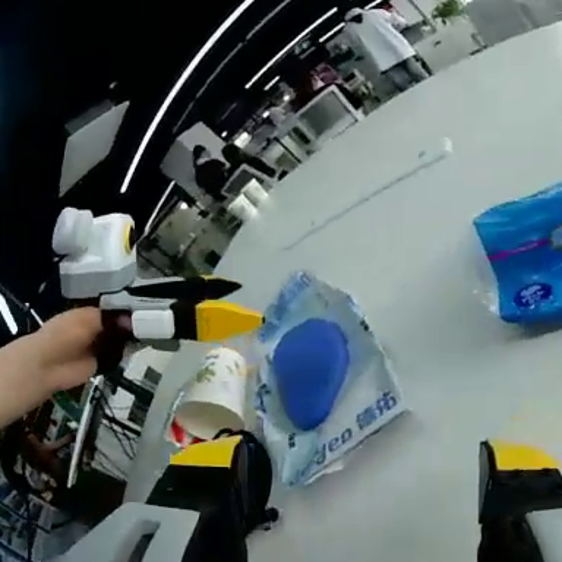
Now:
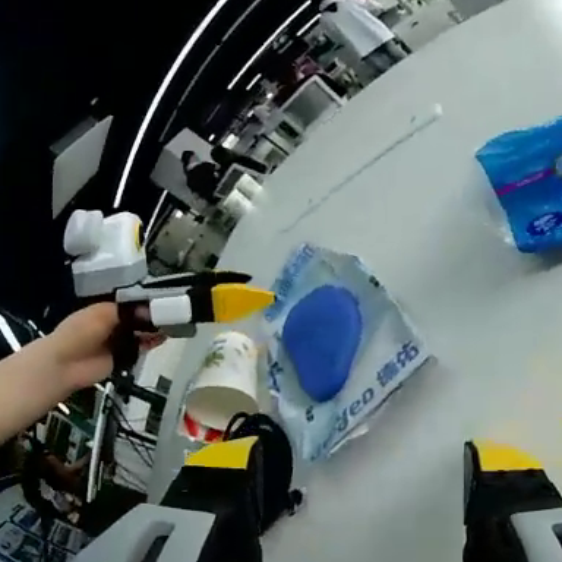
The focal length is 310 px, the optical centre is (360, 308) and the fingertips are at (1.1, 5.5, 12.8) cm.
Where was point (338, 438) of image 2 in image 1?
[315, 470]
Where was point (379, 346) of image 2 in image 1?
[362, 390]
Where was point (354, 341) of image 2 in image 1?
[339, 379]
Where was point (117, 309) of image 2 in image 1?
[101, 316]
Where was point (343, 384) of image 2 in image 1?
[325, 418]
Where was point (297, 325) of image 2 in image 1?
[287, 353]
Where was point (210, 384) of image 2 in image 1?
[199, 399]
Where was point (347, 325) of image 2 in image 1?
[335, 362]
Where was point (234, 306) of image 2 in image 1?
[219, 327]
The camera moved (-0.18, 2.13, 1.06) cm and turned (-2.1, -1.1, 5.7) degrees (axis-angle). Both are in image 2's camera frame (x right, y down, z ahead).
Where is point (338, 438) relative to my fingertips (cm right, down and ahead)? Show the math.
In image 1: (315, 470)
Lens distortion: too large to triangulate
Estimated depth ≈ 15.3 cm
Right of the camera ≈ -1.1 cm
Down from the camera ≈ 6.9 cm
Offset = (right, down, depth) - fingertips = (-1.1, 6.9, 15.3) - (1.1, 5.5, 12.8) = (-2.2, 1.4, 2.5) cm
Between the fingers? no
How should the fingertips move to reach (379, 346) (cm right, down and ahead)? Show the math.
In image 1: (362, 390)
Lens distortion: small
With the camera's turn undone = (362, 390) rotated by (2.1, 1.1, -5.7) degrees = (375, 377)
Shift in y = 377 - 346 = 31 px
Pixels from centre = 377 - 308 = 69 px
Depth = (focal length · move down - pixels from centre · move ahead) / shift = (310 · 2.13 - 69 · 1.06) / 31 = (660.3 - 73.14) / 31 = 587.16 / 31 = 18.9 cm
Right of the camera = (x - centre x) · depth / focal length = (379 - 360) · 18.9 / 310 = 1.2 cm
Down from the camera = (y - centre y) · depth / focal length = (346 - 308) · 18.9 / 310 = 2.3 cm
Offset = (right, down, depth) - fingertips = (1.2, 2.3, 18.9) - (1.1, 5.5, 12.8) = (0.1, -3.2, 6.1) cm
Between the fingers? no
